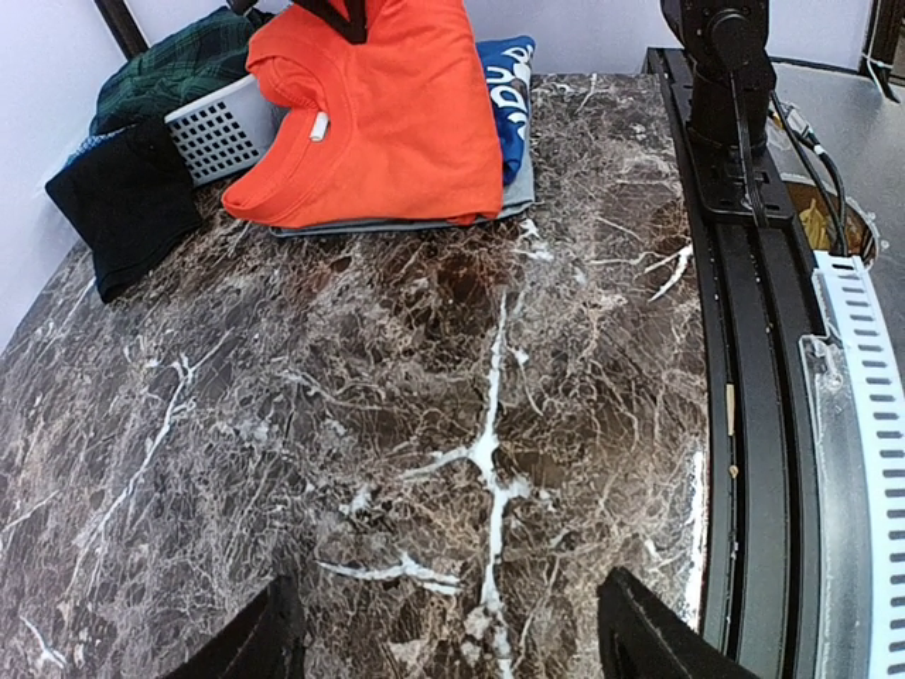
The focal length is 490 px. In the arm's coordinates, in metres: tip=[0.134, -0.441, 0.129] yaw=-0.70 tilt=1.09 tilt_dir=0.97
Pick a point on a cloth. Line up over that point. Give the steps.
Cloth: pixel (410, 147)
Spot straight below the gripper: (505, 629)
Gap right in the picture ≈ -0.032 m
Gap up in the picture ≈ 0.274 m
Picture right, in the arm's axes = (cos(yaw), sin(yaw)) = (cos(-0.70), sin(-0.70)) = (0.765, -0.644)
Picture up, in the arm's axes = (-sin(yaw), cos(yaw)) = (0.644, 0.765)
Move = gap right · picture right + gap up · picture up = -0.032 · (0.765, -0.644) + 0.274 · (0.644, 0.765) = (0.152, 0.230) m
Goal = tip + move = (0.134, -0.441) + (0.152, 0.230) = (0.286, -0.211) m
Length of the move = √(0.152² + 0.230²) = 0.276 m
Lined up before the move (within 0.02 m)? 0.276 ≥ 0.02, so no
